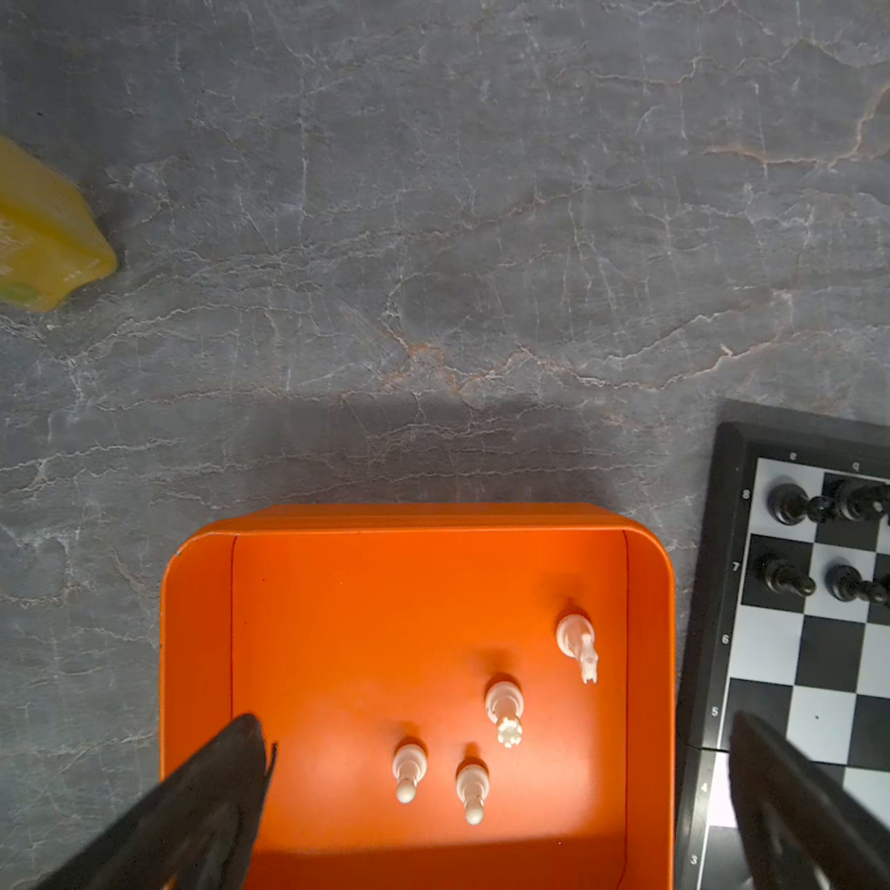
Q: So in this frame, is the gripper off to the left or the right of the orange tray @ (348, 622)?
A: right
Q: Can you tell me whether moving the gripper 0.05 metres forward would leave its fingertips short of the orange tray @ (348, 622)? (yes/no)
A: yes
